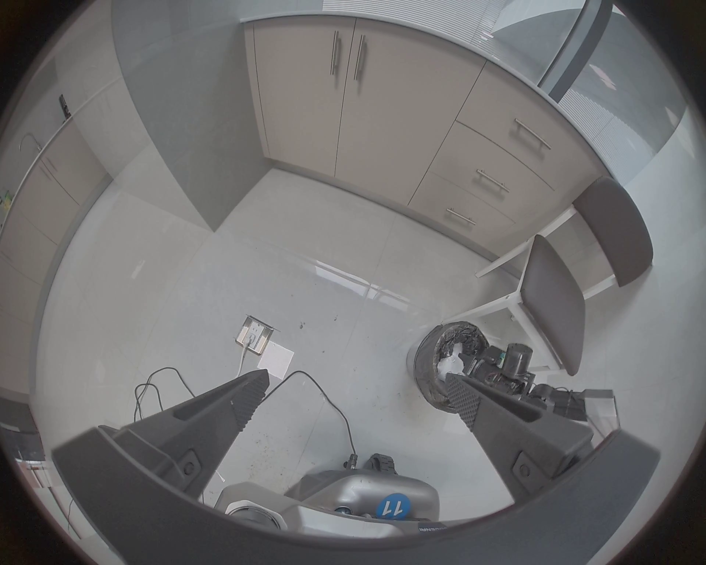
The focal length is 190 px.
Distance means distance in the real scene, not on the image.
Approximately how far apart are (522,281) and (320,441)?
0.846 meters

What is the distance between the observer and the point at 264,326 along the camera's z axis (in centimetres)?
68.0

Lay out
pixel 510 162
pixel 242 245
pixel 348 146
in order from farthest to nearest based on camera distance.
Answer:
pixel 242 245, pixel 348 146, pixel 510 162

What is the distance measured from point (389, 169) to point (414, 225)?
0.351 meters

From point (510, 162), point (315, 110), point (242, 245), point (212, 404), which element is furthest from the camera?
point (242, 245)

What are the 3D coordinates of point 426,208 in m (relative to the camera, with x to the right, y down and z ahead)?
(0.344, -0.346, 0.814)

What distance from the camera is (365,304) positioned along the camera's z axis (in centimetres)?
77.5

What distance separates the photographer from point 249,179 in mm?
837

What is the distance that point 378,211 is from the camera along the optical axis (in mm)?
961

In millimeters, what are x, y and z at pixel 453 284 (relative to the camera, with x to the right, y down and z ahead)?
(504, 10, 878)

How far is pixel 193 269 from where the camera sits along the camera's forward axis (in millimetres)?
702

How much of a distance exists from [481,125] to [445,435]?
1165mm

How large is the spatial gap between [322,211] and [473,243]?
2.718ft

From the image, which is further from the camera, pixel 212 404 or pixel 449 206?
pixel 449 206

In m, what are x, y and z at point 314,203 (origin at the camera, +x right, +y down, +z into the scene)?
(-0.192, -0.404, 0.917)

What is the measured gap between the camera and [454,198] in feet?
2.324

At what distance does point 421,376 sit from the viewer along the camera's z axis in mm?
530

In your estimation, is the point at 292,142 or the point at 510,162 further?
the point at 292,142

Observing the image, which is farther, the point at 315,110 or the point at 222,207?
the point at 222,207

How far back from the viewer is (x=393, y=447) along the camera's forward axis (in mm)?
587

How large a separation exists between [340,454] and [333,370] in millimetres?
332

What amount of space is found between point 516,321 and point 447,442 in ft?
2.463

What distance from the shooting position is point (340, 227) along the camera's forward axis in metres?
0.890
